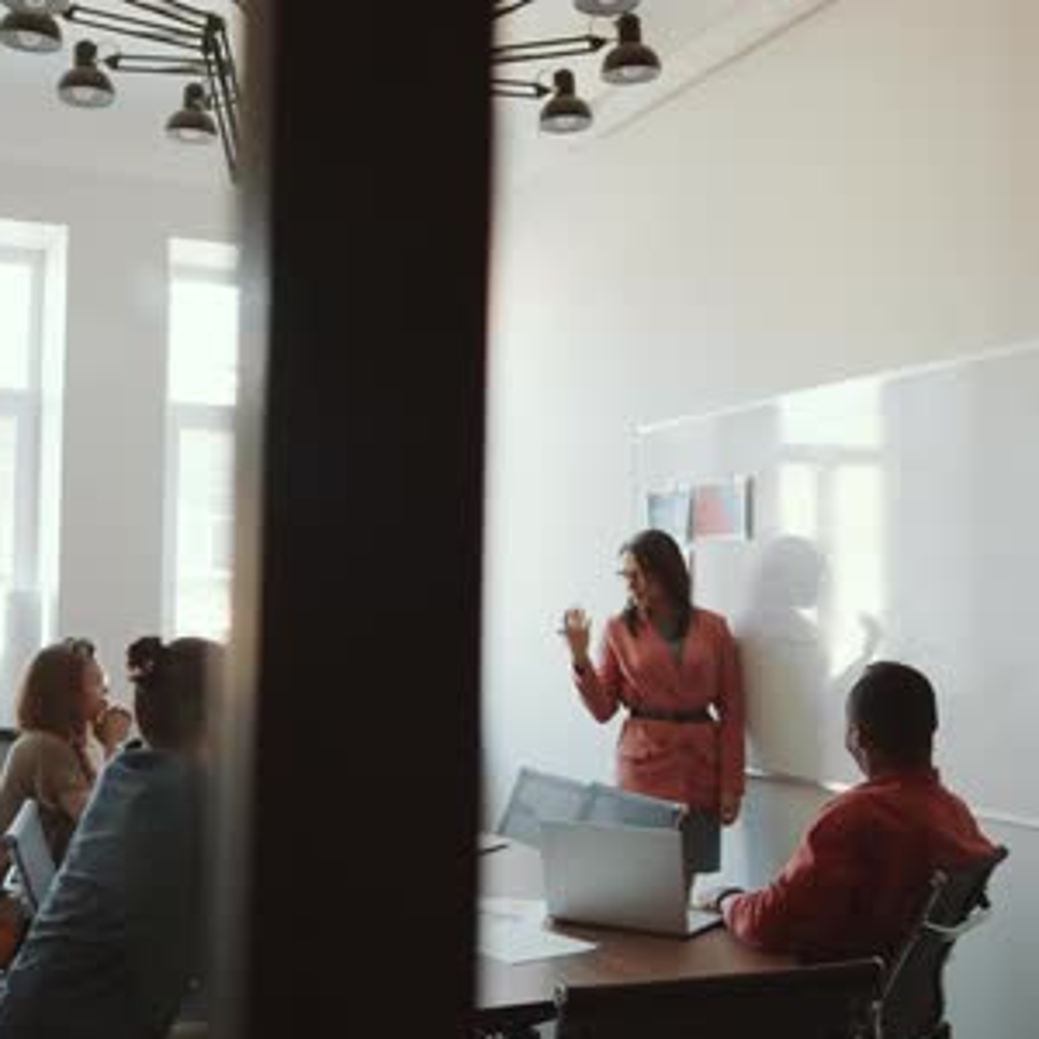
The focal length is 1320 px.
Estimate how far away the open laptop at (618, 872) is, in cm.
240.2
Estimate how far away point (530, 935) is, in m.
2.35
